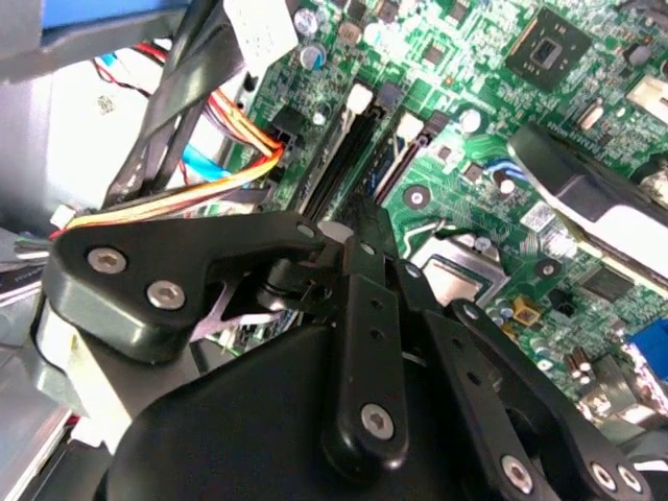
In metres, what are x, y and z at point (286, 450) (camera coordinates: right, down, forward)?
(-0.007, 0.030, 0.062)

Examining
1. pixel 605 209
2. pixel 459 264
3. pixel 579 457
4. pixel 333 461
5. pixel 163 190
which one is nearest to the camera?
pixel 333 461

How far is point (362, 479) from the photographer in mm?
62

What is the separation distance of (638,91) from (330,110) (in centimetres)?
11.1

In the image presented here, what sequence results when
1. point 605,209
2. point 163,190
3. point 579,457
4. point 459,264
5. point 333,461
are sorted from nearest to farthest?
1. point 333,461
2. point 579,457
3. point 605,209
4. point 163,190
5. point 459,264

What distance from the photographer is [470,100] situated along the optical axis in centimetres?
15.8

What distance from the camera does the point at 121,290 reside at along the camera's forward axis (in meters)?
0.071

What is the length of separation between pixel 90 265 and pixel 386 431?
2.27 inches

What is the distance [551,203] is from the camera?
0.108m

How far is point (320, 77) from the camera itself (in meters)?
0.158

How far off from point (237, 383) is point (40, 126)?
200 mm

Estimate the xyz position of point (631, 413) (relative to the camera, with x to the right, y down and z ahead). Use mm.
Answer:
(149, 83, 203)

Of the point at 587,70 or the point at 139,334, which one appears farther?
the point at 587,70

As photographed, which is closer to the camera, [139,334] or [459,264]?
[139,334]

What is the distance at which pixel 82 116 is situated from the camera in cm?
19.5

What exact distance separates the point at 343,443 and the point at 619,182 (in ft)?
0.388

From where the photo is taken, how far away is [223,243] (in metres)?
0.096

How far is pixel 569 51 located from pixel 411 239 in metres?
0.095

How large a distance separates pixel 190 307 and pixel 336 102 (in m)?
0.114

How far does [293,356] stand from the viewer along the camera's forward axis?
0.260 ft

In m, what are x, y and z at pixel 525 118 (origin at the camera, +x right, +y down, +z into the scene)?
(0.075, -0.050, 0.160)

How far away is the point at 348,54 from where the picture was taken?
152 millimetres

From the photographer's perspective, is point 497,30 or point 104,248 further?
point 497,30
